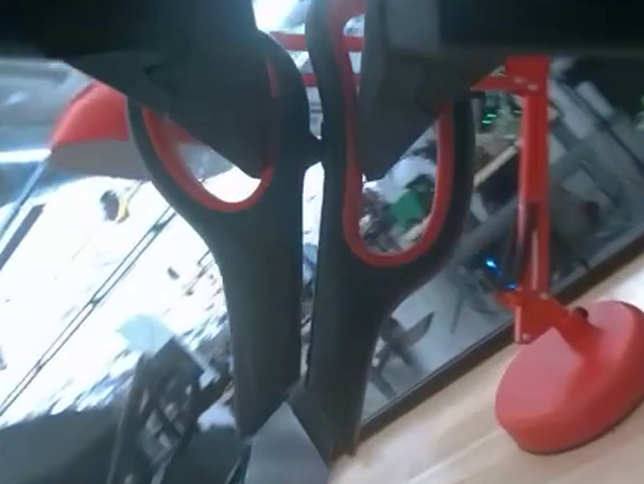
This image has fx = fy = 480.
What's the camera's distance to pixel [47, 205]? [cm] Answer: Pixel [47, 205] appears at a camera distance of 346.2 cm.
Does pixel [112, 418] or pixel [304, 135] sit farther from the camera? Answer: Comparing pixel [304, 135] and pixel [112, 418], the more distant object is pixel [112, 418].
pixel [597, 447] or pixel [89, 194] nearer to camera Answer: Comparing how far pixel [597, 447] and pixel [89, 194] are from the camera, the nearer is pixel [597, 447].
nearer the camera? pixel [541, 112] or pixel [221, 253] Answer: Weighing pixel [541, 112] against pixel [221, 253] for camera distance, the nearer is pixel [221, 253].
